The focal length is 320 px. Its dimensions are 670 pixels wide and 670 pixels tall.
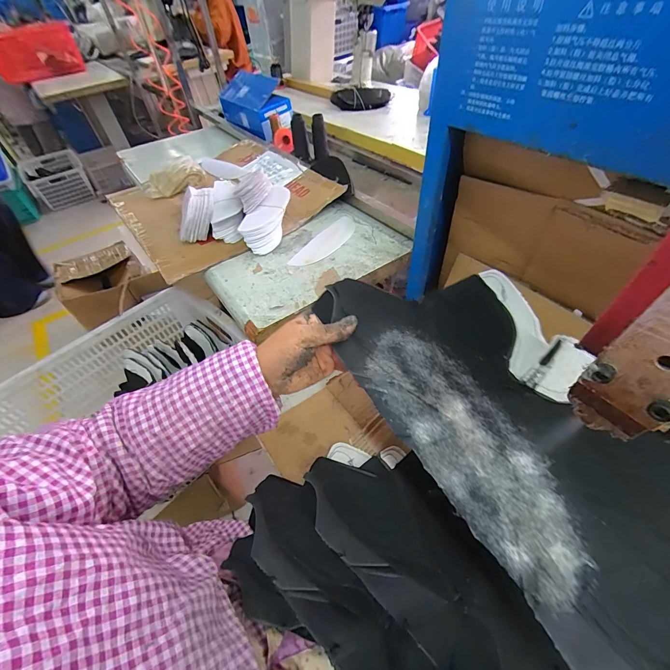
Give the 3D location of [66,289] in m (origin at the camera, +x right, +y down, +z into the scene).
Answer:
(-1.202, -0.202, 1.440)

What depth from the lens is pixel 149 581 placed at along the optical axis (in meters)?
0.23

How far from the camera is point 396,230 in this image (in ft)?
2.42

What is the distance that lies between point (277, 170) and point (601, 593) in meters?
1.01

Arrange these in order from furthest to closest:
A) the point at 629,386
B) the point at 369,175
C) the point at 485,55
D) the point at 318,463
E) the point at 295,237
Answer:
the point at 369,175
the point at 295,237
the point at 318,463
the point at 485,55
the point at 629,386

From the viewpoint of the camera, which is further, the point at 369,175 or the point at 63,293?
the point at 63,293

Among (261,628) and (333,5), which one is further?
(333,5)

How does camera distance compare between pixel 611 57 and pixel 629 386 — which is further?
pixel 611 57

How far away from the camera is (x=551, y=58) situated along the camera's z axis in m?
0.28

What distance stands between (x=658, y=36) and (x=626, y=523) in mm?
342

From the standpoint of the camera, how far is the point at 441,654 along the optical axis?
0.30m

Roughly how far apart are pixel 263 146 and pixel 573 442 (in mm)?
1100

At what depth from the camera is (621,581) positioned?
19.6 cm

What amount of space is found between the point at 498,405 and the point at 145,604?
300mm

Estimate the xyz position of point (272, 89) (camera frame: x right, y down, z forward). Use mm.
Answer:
(-220, -862, 1129)

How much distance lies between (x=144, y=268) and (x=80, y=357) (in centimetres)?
80.3

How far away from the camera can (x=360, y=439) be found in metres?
0.47

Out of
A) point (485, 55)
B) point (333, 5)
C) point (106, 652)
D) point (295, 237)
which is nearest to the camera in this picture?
point (106, 652)

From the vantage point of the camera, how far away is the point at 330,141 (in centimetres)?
100.8

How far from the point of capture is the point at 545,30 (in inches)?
10.97

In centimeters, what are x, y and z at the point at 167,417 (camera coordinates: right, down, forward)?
(-16.3, 8.0, 31.1)

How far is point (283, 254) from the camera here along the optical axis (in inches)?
28.21

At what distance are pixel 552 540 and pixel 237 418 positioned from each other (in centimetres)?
27.4
